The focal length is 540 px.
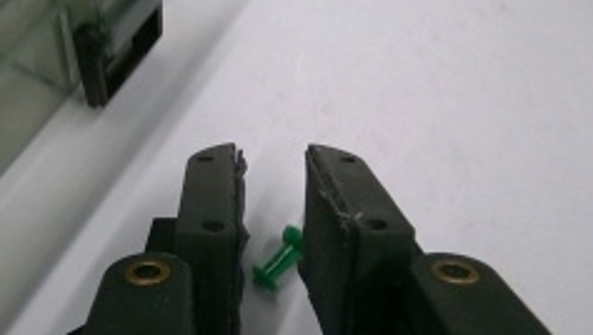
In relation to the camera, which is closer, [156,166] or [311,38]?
[156,166]

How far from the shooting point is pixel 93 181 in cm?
11.3

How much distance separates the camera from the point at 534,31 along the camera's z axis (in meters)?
0.178

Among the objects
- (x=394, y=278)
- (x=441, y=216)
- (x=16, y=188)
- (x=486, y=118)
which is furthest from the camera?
(x=486, y=118)

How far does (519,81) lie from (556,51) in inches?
0.84

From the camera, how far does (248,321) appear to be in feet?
0.354

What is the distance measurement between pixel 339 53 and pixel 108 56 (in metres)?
0.066

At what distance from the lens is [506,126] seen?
154 millimetres

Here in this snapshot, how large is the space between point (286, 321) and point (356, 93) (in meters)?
0.064

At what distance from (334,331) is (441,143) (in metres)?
0.076

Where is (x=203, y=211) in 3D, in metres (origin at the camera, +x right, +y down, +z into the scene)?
(-0.013, 0.006, 0.077)

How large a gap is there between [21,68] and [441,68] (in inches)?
4.39

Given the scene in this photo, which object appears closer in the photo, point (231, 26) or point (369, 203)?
point (369, 203)

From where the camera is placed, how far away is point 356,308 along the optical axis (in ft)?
0.256

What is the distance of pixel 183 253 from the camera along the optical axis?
72 mm

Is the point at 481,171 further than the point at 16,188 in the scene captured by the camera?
Yes

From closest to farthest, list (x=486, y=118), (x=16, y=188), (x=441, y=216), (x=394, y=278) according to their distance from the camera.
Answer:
(x=394, y=278)
(x=16, y=188)
(x=441, y=216)
(x=486, y=118)

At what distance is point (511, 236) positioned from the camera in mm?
136

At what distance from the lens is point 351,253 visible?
0.248 feet

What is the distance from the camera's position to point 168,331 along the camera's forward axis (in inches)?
2.29

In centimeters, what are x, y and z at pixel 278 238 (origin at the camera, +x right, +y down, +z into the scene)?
(-0.4, 1.6, 11.8)

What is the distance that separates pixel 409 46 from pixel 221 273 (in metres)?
0.109

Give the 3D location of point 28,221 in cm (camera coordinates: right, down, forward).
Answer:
(-5.5, 1.1, 10.5)
